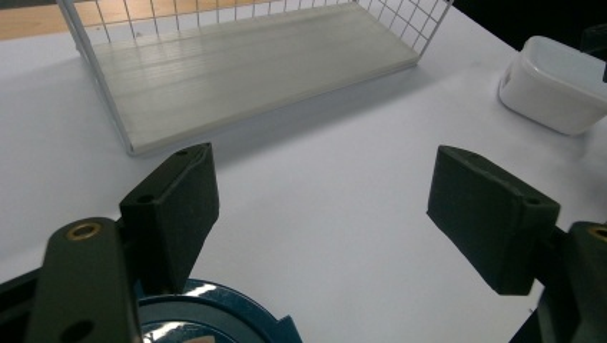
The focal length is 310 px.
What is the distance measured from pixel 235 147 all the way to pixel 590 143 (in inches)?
18.86

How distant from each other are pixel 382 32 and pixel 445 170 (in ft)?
1.401

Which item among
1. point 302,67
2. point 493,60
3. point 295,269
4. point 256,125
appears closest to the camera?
point 295,269

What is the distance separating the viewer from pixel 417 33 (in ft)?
1.671

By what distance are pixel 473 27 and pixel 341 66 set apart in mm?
343

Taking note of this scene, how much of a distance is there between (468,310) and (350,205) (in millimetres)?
131

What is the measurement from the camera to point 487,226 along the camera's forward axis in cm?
8.2

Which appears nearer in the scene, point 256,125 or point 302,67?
point 256,125

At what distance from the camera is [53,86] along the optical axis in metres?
0.301

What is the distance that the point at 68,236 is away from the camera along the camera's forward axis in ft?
0.215

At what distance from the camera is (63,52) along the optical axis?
1.082 feet

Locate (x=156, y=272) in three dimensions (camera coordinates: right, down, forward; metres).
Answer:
(-0.036, 0.024, 0.075)

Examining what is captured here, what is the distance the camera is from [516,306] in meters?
0.265

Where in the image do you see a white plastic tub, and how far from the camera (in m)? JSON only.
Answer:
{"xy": [556, 86], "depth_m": 0.382}

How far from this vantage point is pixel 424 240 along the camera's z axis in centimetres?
28.6

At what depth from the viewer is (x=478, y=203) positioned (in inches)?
3.35

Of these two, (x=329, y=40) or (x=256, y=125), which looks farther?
(x=329, y=40)

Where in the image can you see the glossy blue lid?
(208, 315)

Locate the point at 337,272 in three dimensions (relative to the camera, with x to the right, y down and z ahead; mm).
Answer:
(27, 82, 252)
